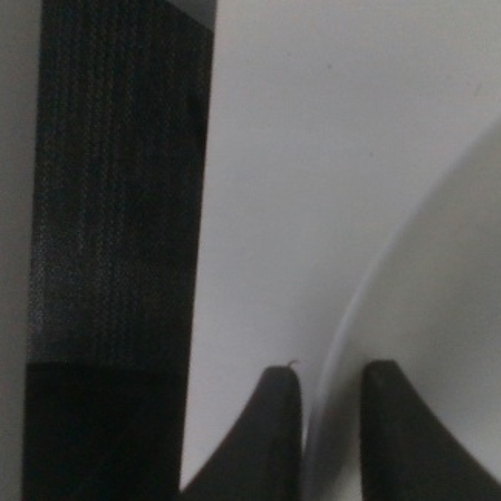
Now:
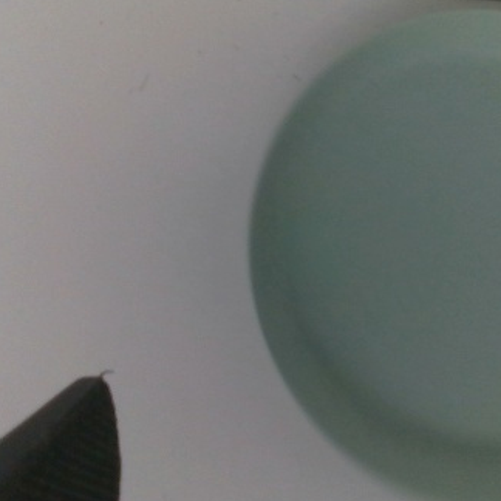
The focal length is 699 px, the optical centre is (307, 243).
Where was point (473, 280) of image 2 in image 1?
out of view
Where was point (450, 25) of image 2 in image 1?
out of view
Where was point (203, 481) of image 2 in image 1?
out of view
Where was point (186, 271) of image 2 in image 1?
out of view
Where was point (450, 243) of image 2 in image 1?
out of view
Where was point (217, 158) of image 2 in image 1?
out of view
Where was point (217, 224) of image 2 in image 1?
out of view
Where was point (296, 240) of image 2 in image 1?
out of view
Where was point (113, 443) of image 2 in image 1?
on the gripper
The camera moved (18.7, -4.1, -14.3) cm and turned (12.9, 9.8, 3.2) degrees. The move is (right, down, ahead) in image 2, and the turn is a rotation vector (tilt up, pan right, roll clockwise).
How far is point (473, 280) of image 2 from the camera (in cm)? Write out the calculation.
Same point in image 1: out of view, so can't triangulate
Estimated depth ≈ 29.1 cm
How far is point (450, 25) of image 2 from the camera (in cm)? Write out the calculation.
Same point in image 1: out of view, so can't triangulate
Estimated depth ≈ 29.8 cm
